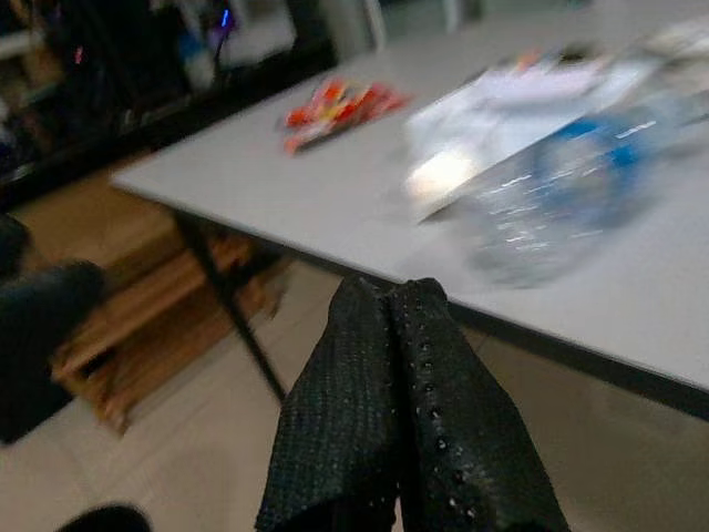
Question: What distance is pixel column 689, row 36 from the camera at? Don't use digits.
Answer: Thirteen inches.

Question: What distance is pixel column 597, row 175 from the camera at? Don't use digits.
Answer: Nine inches.

Question: What distance is pixel column 506, row 171 from the camera at? Don't use digits.
Answer: Nine inches.

Question: What distance is pixel column 687, row 54 from the camera at? Don't use digits.
Answer: Twelve inches.

Question: What distance is pixel column 86, row 295 from the camera at? Don't use digits.
Answer: Five inches.

Question: Checking: how far is pixel column 689, row 36 from pixel column 506, row 171? Don't use digits.
Answer: Ten inches.

